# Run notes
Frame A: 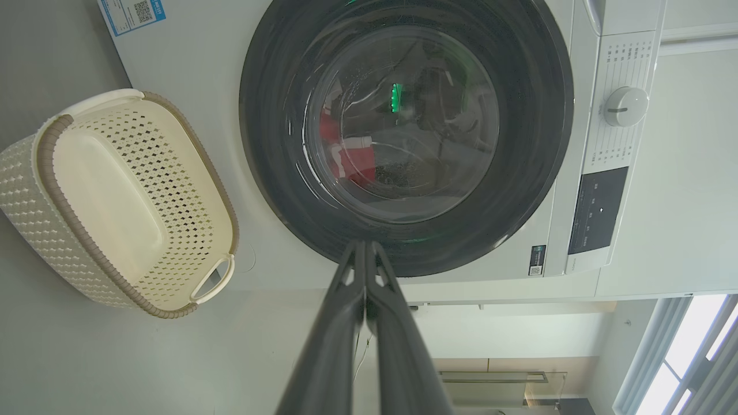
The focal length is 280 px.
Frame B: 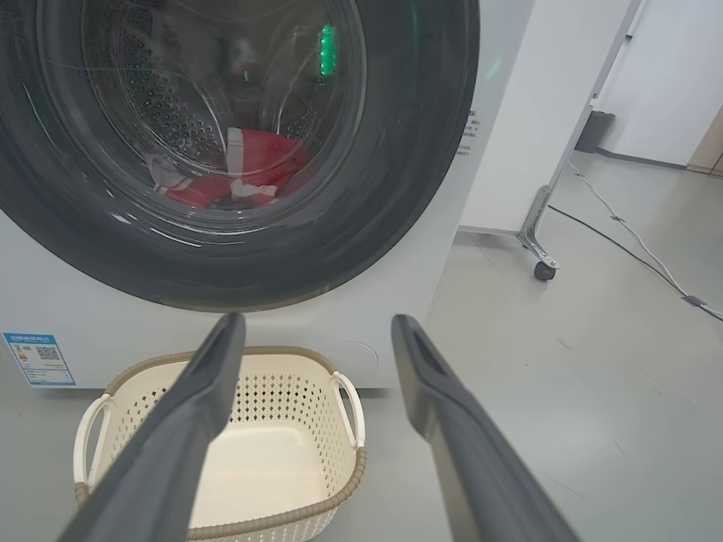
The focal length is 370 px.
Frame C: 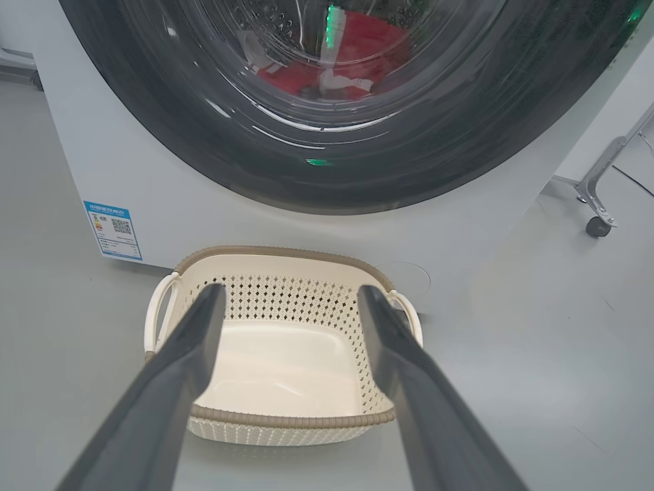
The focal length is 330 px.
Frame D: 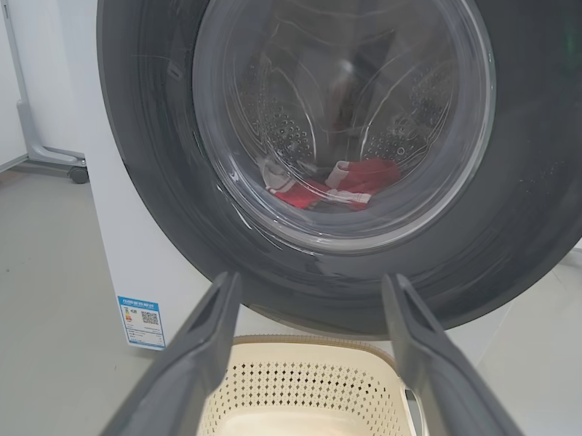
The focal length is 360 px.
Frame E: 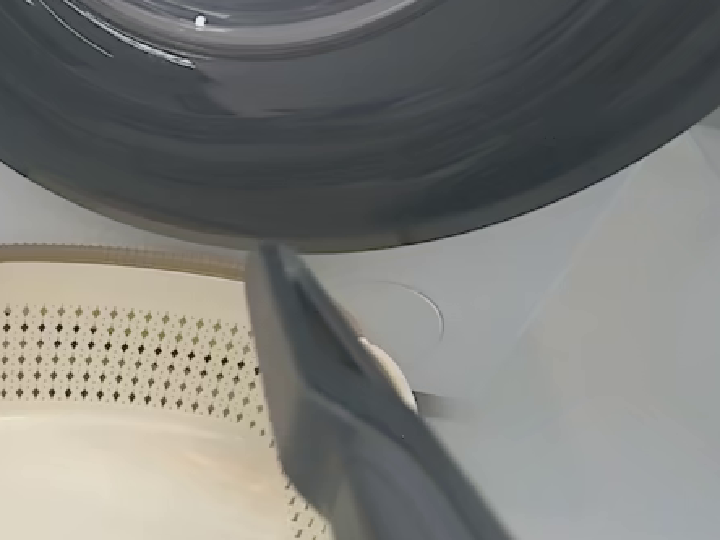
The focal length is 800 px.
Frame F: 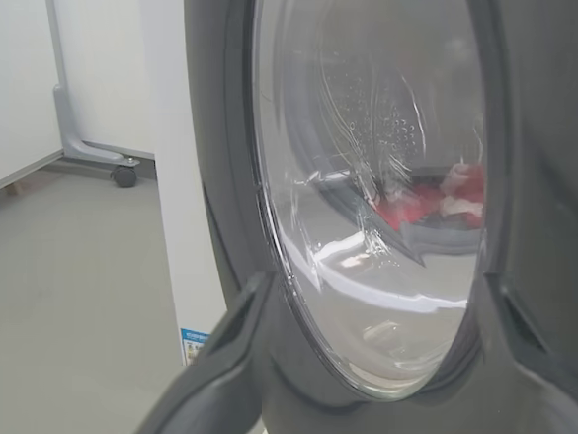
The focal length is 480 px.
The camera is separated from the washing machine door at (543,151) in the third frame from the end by 319 millimetres.
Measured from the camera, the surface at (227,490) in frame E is 545 millimetres away.
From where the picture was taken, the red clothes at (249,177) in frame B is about 443 millimetres away.
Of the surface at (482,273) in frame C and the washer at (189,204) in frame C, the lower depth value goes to the washer at (189,204) in frame C.
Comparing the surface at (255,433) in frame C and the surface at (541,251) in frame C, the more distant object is the surface at (541,251) in frame C.
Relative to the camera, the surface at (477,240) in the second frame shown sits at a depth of 1275 millimetres.
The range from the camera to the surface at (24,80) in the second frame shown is 296 millimetres.
